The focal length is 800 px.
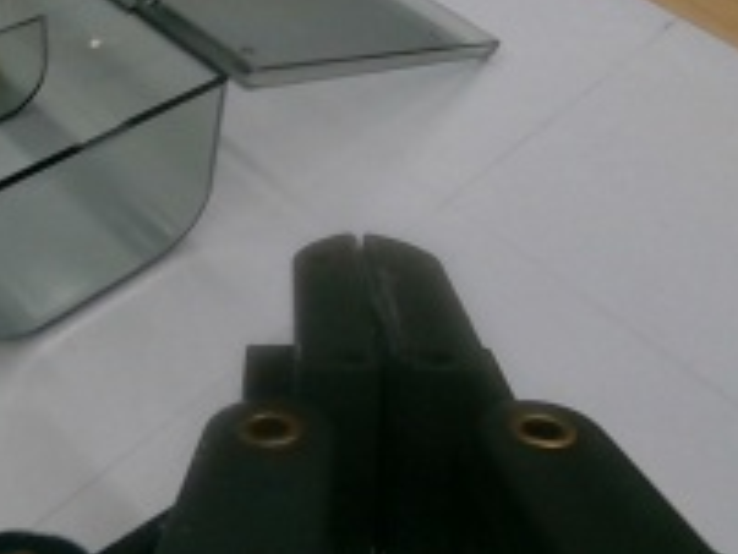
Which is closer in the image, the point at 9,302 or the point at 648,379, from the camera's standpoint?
the point at 9,302

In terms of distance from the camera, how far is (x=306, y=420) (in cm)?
7.4

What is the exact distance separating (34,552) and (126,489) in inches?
3.47

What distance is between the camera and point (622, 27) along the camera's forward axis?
11.39 inches

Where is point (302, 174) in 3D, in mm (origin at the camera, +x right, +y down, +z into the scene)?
(-18, -27, 206)

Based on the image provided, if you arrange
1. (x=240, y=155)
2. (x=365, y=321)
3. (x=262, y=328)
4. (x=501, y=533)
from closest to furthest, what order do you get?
(x=501, y=533)
(x=365, y=321)
(x=262, y=328)
(x=240, y=155)

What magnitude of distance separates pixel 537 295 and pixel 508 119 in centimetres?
6.7

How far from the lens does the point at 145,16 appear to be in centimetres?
16.0

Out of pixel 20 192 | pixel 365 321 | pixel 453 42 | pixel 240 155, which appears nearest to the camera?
pixel 365 321

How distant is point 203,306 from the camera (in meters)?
0.172

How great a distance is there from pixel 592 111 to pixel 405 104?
0.060 m

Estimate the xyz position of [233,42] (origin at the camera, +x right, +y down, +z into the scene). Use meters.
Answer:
(-0.041, -0.071, 0.238)

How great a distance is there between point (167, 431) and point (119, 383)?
0.047 ft

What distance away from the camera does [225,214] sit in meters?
0.191

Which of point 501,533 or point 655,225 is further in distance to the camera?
point 655,225

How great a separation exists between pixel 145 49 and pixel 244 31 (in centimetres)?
8.4

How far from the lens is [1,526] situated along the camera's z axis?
13.3cm

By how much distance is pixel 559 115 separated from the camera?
0.811 feet

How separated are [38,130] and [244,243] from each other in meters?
0.062

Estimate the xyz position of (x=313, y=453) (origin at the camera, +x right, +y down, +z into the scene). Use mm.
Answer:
(-5, 15, 70)

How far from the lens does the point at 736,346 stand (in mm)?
200

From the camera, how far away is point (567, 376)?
18.3 centimetres

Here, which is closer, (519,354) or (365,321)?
(365,321)
